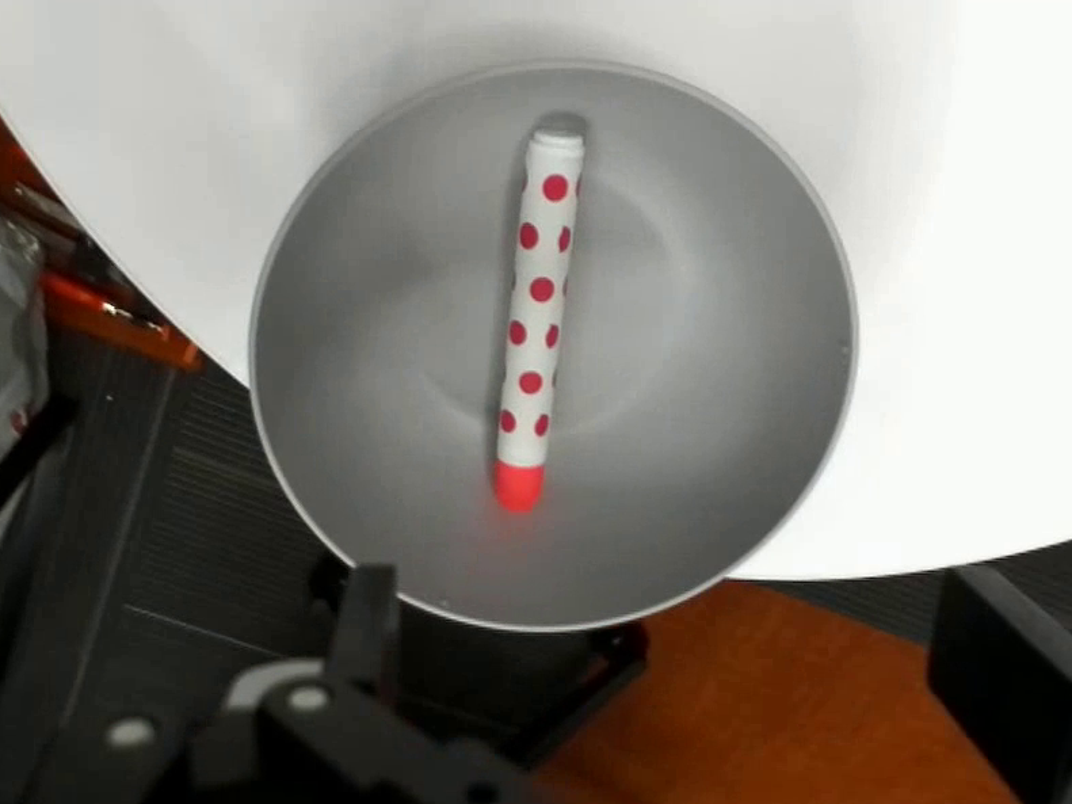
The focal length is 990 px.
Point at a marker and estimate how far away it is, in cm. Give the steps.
Location: (536, 319)
Edge pixels: (510, 510), (557, 131)
Size in the image = √((557 − 510)² + (510 − 131)²) = 382 px
Actual size ≈ 12.3 cm
Depth = focal length × actual size / size in the image = 990 × 12.3 / 382 = 31.9 cm
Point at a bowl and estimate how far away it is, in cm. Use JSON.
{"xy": [724, 338], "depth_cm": 32.6}
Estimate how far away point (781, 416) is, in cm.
31.2
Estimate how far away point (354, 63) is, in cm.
29.5
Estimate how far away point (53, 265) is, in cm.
106.0
